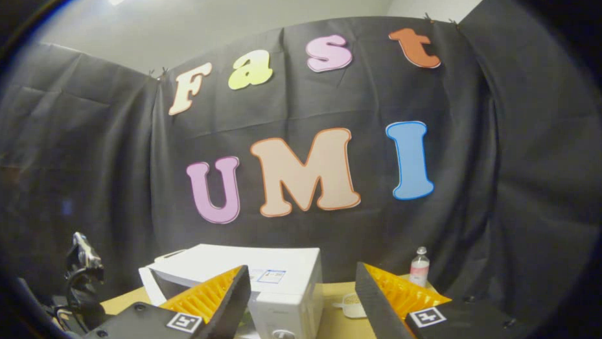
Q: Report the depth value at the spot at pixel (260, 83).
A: ~803 mm
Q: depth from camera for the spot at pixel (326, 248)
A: ~686 mm
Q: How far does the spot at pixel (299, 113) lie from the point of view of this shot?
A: ~744 mm
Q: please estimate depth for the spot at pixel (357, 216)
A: ~672 mm
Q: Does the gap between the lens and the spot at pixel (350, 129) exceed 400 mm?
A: yes
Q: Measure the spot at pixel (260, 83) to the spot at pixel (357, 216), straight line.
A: ~707 mm
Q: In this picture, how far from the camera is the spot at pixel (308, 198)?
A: ~709 mm
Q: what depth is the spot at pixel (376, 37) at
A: ~691 mm
